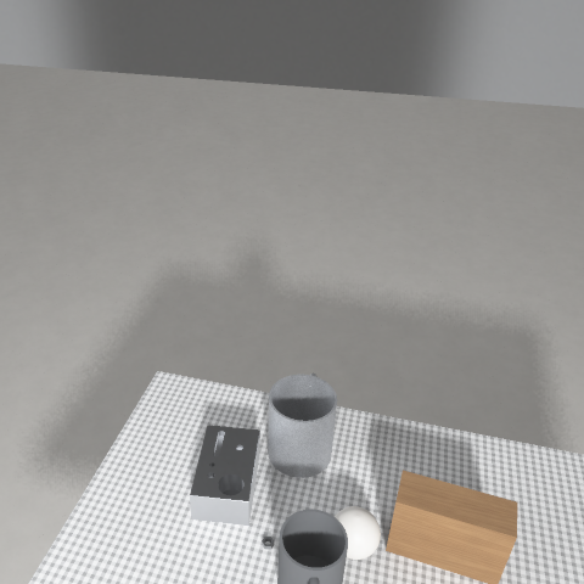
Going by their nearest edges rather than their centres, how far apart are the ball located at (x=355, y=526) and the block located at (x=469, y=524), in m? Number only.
0.009
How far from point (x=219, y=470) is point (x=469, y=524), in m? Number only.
0.290
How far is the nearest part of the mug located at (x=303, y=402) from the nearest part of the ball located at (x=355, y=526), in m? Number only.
0.081
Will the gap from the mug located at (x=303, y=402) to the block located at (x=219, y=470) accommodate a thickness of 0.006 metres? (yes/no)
yes
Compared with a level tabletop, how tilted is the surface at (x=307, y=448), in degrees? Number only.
90
